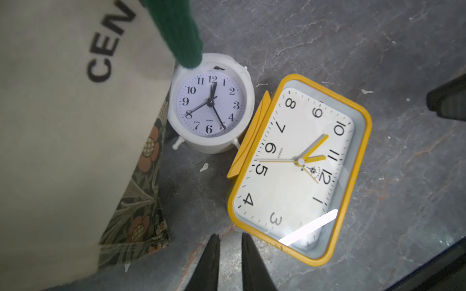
how long the yellow alarm clock located at column 297, row 171 is?
Measured end to end, the yellow alarm clock located at column 297, row 171 is approximately 145 millimeters.

What's the depth to the desk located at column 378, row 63?
The desk sits 215 millimeters from the camera.

Planning a pinch grasp on the yellow alarm clock located at column 297, row 171: how wide is it?
In reality, the yellow alarm clock located at column 297, row 171 is 98 millimeters wide.

Which one is closer up, the white alarm clock located at column 210, row 103 or the canvas bag?
Weighing the white alarm clock located at column 210, row 103 against the canvas bag for camera distance, the nearer is the canvas bag.

camera to the yellow alarm clock located at column 297, row 171 distance pls
The range from the camera to the yellow alarm clock located at column 297, row 171 is 158 millimeters.

